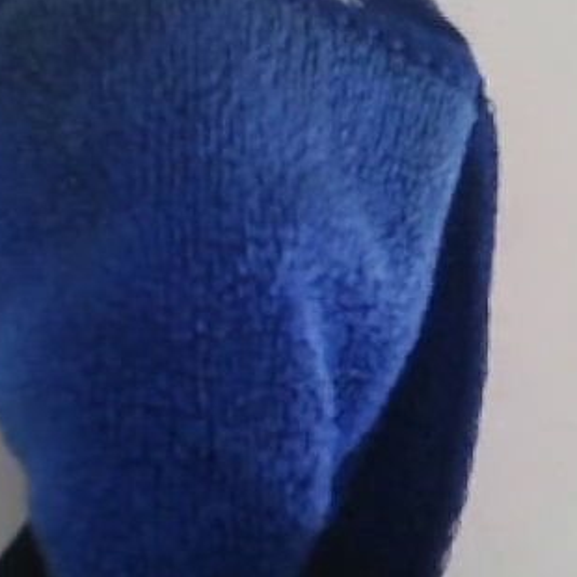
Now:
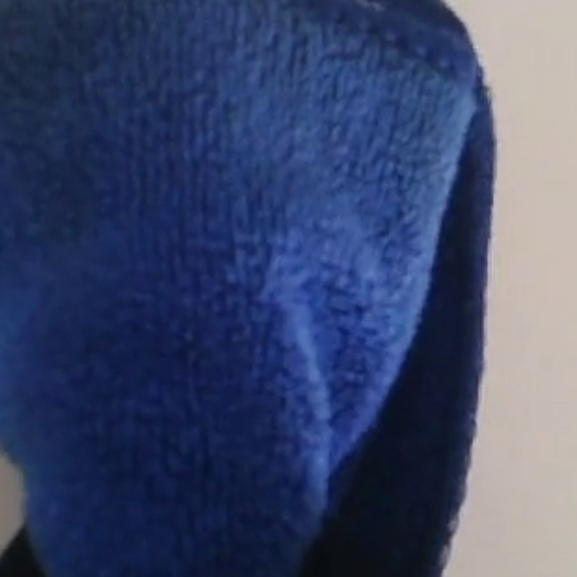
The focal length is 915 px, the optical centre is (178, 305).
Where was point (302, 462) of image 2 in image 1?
moved
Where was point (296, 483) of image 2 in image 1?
moved
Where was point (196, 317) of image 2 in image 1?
moved
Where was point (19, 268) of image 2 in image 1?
moved
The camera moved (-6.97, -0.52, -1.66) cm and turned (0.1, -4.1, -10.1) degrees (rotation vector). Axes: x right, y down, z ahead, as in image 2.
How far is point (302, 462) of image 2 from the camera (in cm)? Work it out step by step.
Match in image 1: it moved, so can't triangulate
Estimated depth ~ 8.4 cm
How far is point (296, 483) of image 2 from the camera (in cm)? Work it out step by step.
Match in image 1: it moved, so can't triangulate
Estimated depth ~ 8.4 cm
